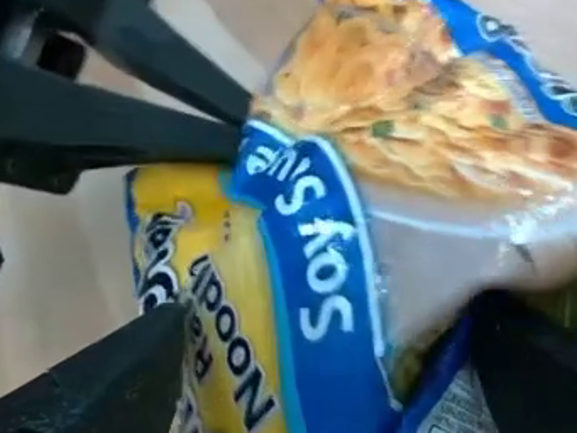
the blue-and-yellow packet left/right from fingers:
1.3 cm to the right
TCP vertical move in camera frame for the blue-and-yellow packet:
up
